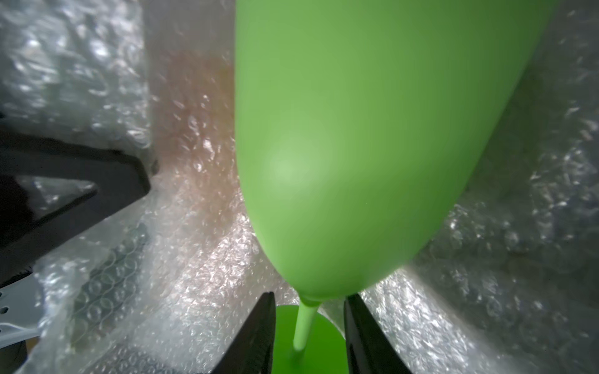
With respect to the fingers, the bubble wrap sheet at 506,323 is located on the right.
